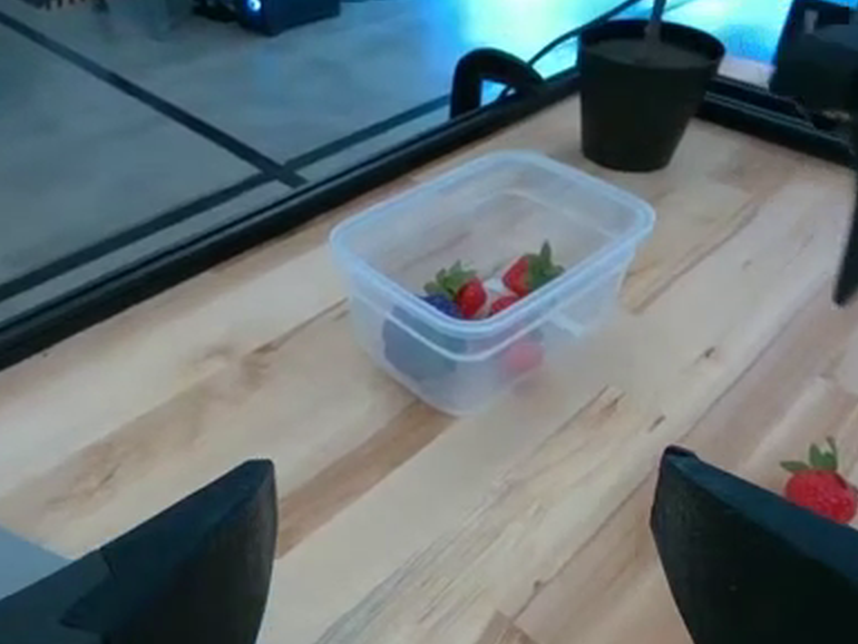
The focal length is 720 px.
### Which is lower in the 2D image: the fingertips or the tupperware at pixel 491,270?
In the 2D image, the fingertips appear lower than the tupperware at pixel 491,270.

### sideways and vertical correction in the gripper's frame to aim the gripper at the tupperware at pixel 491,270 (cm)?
The sideways and vertical offset from the gripper's axis to the tupperware at pixel 491,270 is 5.9 cm right and 5.9 cm down.

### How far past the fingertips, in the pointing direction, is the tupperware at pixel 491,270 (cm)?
The tupperware at pixel 491,270 lies ahead of the gripper tips, along the gripper axis, by 41.0 cm.

